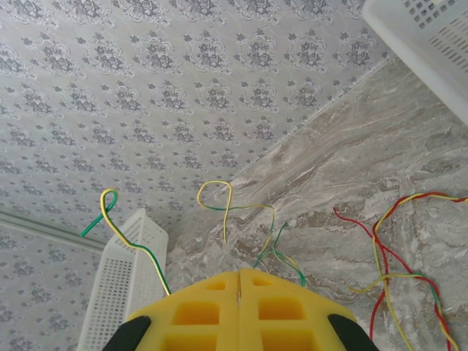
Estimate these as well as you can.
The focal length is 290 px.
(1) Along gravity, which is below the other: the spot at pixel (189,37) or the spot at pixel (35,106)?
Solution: The spot at pixel (189,37)
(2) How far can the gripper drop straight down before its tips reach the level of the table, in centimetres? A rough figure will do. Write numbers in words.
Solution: Thirty centimetres
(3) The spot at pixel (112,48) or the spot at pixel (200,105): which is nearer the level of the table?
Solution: The spot at pixel (200,105)
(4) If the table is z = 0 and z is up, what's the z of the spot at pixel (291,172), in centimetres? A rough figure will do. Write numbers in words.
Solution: Zero centimetres
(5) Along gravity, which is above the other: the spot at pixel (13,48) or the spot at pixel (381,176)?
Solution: The spot at pixel (13,48)
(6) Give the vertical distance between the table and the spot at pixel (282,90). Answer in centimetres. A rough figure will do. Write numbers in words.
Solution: Eight centimetres
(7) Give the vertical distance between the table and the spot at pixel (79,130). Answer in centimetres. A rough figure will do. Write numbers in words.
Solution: Thirty-four centimetres
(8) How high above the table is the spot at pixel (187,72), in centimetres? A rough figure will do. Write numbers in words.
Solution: Twenty-four centimetres
